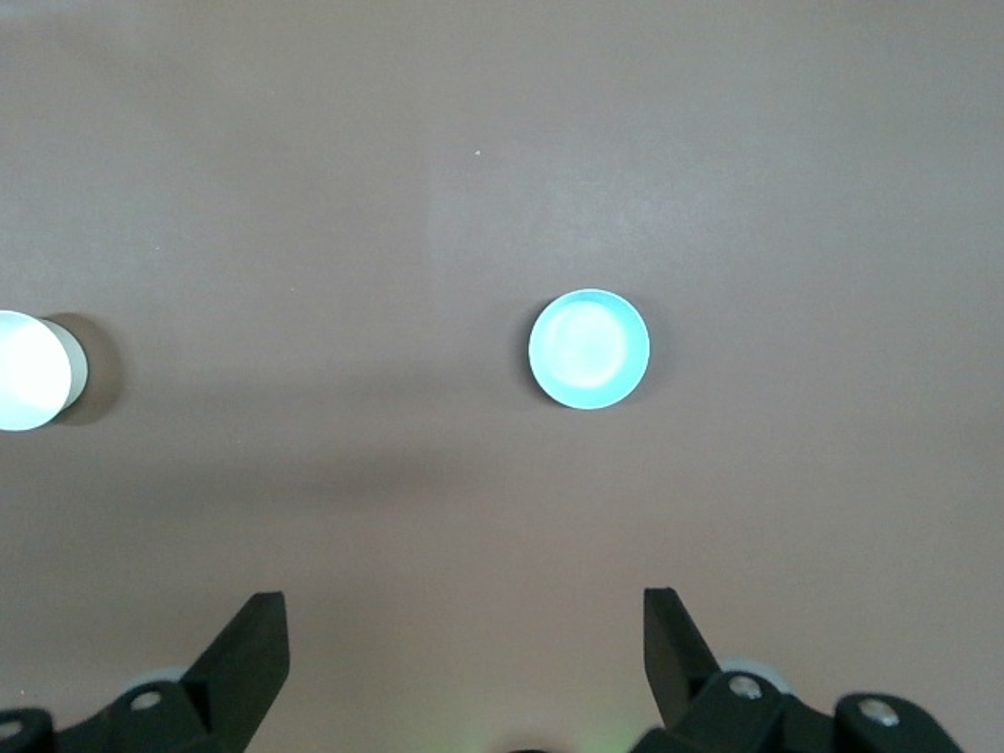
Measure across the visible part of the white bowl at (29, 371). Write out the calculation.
Physical span ≈ 10.9 cm
Edge pixels: (44, 320), (44, 424)
Span in the image = 424 − 320 = 104 px
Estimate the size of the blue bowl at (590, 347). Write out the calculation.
Physical span ≈ 12.3 cm
Edge pixels: (527, 349), (650, 349)
Span in the image = 650 − 527 = 123 px
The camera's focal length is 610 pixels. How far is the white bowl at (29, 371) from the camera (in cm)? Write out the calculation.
Depth = focal length × physical span ÷ span in the image = 610 × 10.9 ÷ 104 = 63.9 cm
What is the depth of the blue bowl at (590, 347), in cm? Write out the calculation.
Depth = focal length × physical span ÷ span in the image = 610 × 12.3 ÷ 123 = 61.0 cm
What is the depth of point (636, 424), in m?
0.660
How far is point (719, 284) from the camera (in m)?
0.635
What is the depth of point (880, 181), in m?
0.618
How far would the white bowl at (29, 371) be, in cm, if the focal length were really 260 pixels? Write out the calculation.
Depth = focal length × physical span ÷ span in the image = 260 × 10.9 ÷ 104 = 27.2 cm
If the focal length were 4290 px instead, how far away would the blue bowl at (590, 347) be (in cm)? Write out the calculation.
Depth = focal length × physical span ÷ span in the image = 4290 × 12.3 ÷ 123 = 429.0 cm
